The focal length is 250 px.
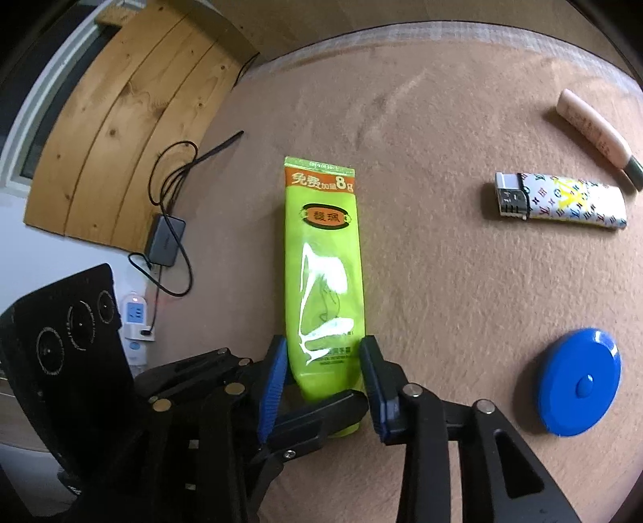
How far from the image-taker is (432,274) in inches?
4.55

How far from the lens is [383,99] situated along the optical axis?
0.481 ft

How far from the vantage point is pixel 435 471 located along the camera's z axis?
42mm

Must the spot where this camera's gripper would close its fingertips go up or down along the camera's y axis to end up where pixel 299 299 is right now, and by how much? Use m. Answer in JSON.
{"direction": "up", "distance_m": 0.027}

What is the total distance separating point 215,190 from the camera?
10.23 inches

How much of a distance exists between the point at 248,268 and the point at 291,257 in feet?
0.275

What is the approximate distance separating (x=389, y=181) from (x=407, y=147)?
27 mm

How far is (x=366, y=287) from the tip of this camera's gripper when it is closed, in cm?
4.0

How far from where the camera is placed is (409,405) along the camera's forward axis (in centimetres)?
7.2

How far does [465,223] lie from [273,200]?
144 mm

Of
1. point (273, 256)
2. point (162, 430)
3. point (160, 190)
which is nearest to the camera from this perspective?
point (162, 430)

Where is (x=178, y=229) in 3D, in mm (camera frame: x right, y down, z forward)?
(-194, -67, 290)

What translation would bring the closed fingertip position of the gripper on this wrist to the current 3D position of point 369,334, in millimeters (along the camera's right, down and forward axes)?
(25, -7, 1)

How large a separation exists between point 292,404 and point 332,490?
7.0 centimetres

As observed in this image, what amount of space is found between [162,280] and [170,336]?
0.094 metres

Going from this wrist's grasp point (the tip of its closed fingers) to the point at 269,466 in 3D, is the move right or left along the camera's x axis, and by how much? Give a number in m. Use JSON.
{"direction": "left", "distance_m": 0.021}

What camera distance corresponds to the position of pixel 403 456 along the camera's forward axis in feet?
0.342

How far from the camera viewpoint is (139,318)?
33.9 centimetres

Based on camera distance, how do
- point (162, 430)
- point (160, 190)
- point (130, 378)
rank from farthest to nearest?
point (160, 190)
point (130, 378)
point (162, 430)

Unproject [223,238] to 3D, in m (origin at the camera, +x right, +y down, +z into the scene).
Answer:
(-0.097, -0.040, 0.228)

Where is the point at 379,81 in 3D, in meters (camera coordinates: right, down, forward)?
(0.047, -0.161, 0.151)

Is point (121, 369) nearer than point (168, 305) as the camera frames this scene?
Yes

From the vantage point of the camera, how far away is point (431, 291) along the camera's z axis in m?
0.115

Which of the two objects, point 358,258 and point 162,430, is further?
point 358,258

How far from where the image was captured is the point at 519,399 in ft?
0.258

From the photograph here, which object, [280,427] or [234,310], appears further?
[234,310]

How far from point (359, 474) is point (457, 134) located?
0.696ft
